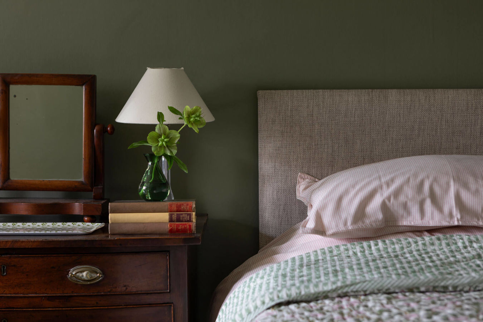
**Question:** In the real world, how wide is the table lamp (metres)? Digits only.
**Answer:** 0.21

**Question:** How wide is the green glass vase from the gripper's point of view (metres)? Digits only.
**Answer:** 0.06

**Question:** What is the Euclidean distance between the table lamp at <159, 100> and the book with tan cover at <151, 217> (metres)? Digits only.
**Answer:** 0.30

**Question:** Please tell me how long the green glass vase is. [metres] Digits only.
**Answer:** 0.12

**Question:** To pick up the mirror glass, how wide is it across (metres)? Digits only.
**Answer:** 0.20

